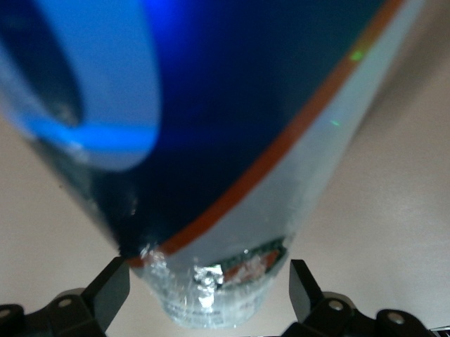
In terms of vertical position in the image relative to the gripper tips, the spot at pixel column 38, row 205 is further up.
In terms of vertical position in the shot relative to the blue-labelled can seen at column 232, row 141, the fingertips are further down.
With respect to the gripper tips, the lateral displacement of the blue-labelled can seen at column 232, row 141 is 0.013 metres to the right.
